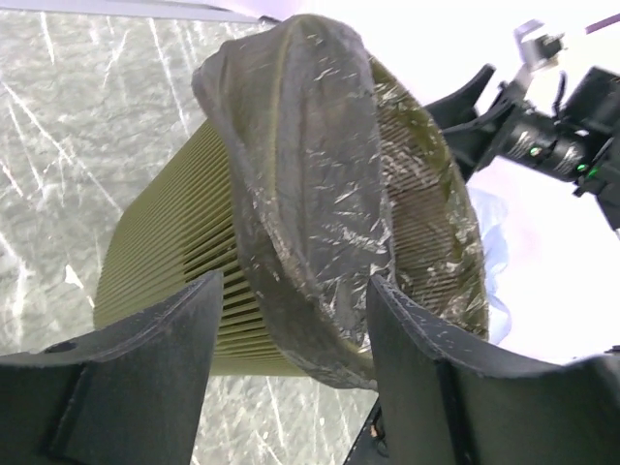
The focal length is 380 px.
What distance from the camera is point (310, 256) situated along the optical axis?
0.562 ft

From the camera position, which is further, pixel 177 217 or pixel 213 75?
pixel 177 217

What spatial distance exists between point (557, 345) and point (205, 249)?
864 millimetres

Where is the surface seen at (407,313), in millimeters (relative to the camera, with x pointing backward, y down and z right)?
(-100, 21, 26)

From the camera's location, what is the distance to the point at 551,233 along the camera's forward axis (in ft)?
2.372

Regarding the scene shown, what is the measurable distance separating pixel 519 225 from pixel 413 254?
48.4cm

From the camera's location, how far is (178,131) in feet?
1.710

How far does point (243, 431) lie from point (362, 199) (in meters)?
0.381

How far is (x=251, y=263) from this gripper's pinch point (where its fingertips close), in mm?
35

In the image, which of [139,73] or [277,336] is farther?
[139,73]

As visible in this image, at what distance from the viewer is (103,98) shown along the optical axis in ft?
1.489

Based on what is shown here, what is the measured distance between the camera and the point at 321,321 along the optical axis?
165 mm

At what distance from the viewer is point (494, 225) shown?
2.526 feet

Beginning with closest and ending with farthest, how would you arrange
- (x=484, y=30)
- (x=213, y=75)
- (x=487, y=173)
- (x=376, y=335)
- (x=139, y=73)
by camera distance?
(x=376, y=335), (x=213, y=75), (x=139, y=73), (x=484, y=30), (x=487, y=173)

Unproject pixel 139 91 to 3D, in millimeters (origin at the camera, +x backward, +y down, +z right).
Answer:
(-494, -188, -223)

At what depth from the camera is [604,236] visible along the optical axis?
67.7 cm

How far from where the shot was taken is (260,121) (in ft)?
0.624

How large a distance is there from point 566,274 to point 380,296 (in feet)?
2.597

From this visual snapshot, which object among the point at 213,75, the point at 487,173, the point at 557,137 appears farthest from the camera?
the point at 487,173

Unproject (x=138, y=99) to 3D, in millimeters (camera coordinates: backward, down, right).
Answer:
(-490, -177, -222)

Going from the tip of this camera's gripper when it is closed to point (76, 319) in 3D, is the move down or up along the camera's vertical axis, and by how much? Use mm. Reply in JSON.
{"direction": "down", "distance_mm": 64}

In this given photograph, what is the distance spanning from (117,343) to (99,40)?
20.85 inches

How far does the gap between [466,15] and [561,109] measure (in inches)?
13.68

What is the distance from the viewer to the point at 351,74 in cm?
22.9

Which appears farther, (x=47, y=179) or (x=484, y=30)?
(x=484, y=30)

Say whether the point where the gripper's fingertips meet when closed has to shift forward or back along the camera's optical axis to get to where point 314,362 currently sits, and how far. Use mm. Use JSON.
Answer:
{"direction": "forward", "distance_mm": 35}

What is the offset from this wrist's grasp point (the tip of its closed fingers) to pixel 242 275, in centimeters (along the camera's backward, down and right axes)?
(-4.3, 0.3, -2.7)
